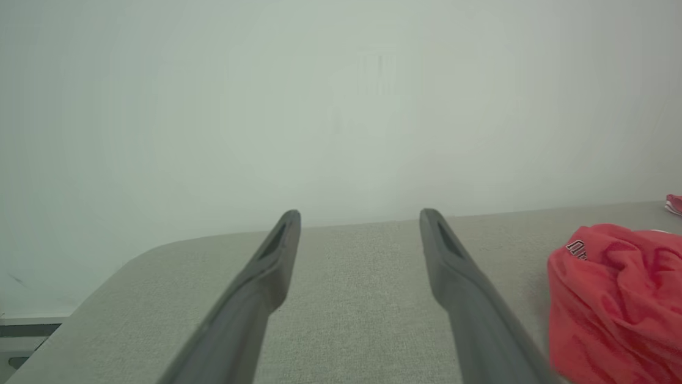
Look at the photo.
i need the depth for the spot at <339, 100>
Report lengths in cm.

55.9 cm

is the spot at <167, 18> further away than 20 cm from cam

yes

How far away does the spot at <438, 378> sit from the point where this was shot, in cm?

21.9 cm

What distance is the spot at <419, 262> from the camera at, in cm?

35.5 cm

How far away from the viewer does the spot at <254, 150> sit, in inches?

23.3 in

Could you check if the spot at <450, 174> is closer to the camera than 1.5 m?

yes

